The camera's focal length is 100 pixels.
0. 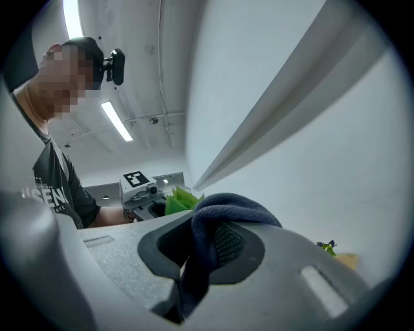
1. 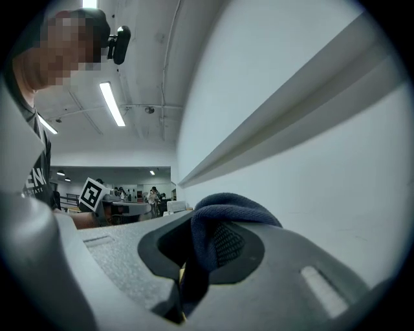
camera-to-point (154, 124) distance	106.8 inches
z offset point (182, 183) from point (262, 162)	79.7 inches
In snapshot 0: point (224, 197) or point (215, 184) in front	point (224, 197)
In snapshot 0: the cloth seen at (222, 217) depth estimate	2.9 inches
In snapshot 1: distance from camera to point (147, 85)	61.1 inches
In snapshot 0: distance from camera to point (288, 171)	15.7 inches
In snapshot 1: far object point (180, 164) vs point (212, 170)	point (180, 164)
